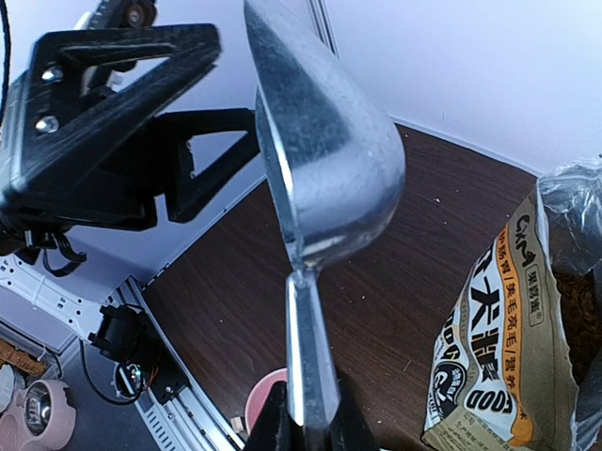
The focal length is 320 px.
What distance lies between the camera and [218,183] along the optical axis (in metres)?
0.17

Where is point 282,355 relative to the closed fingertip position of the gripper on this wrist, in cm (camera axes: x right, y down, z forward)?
(-3.7, 14.8, 36.9)

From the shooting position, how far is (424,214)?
21.84 inches

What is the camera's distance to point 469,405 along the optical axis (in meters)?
0.20

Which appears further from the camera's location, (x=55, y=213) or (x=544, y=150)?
(x=544, y=150)

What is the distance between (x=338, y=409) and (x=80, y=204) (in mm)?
116

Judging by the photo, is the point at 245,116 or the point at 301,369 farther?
the point at 245,116

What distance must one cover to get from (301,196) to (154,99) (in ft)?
0.19

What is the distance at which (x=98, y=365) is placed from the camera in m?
0.52

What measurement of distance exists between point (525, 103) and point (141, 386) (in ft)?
2.90

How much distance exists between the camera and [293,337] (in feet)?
0.25

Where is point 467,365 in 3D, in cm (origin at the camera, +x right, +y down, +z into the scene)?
(14.5, 12.8, 24.2)

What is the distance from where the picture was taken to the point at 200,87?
0.58 m

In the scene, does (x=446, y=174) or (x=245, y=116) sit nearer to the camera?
(x=245, y=116)

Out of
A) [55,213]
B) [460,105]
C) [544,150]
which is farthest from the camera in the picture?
[460,105]

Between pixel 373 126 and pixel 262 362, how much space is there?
459 millimetres

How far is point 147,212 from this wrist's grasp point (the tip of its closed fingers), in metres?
0.14

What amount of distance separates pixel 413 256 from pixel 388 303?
9.2 centimetres

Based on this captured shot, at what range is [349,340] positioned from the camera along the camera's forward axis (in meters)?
0.45

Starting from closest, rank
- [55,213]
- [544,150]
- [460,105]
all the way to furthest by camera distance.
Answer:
[55,213], [544,150], [460,105]

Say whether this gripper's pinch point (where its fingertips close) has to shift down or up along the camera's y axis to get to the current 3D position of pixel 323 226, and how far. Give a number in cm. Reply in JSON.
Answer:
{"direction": "up", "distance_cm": 5.4}

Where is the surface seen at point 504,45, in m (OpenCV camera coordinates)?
(0.358, -0.321, 0.436)

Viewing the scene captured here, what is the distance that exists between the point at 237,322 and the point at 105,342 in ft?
0.73

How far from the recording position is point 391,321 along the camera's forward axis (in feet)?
1.48

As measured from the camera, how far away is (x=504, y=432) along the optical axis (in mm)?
156

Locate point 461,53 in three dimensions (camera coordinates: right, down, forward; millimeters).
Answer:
(306, -335, 515)

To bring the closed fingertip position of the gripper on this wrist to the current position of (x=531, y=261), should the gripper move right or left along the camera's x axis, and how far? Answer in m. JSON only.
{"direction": "right", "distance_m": 0.148}
